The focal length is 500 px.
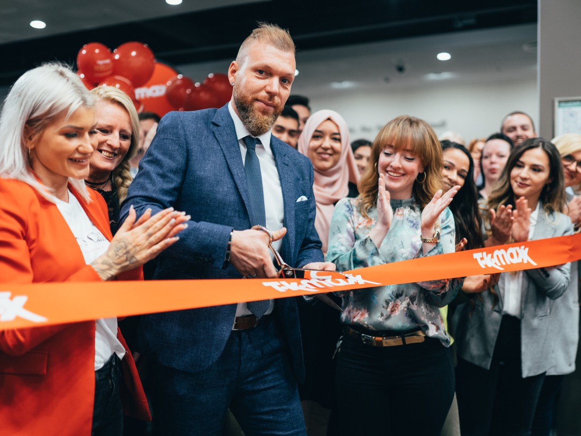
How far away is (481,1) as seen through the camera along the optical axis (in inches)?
277

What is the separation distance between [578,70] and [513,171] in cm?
176

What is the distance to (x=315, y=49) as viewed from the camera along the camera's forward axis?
8853 mm

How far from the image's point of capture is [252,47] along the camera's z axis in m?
1.77

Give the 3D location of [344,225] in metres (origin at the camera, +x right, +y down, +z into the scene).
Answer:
(0.23, 0.03, 2.15)

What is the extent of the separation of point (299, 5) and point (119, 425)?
23.3 ft

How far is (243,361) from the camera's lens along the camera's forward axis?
66.3 inches

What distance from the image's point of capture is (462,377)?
2.71m

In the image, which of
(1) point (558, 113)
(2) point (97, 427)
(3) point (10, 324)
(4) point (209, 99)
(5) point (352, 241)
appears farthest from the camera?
(4) point (209, 99)

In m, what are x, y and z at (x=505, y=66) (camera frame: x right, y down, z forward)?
(4.32, -3.05, 10.00)

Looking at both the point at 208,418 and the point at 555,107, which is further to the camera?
the point at 555,107

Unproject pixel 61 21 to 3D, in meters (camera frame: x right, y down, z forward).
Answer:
(-3.12, -2.68, 6.90)

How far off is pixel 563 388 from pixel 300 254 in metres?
2.71

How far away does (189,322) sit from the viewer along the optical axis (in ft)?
5.33

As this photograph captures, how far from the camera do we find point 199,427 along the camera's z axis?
5.40 feet

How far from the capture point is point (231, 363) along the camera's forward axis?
65.5 inches

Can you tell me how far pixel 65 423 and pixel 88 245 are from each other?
0.48 metres

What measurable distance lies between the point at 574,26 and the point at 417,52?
529cm

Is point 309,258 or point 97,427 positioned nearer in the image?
point 97,427

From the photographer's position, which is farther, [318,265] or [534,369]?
[534,369]

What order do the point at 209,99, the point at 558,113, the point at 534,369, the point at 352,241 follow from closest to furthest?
the point at 352,241, the point at 534,369, the point at 558,113, the point at 209,99

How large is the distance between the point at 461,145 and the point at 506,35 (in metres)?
5.97

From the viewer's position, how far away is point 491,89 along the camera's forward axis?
1108 cm
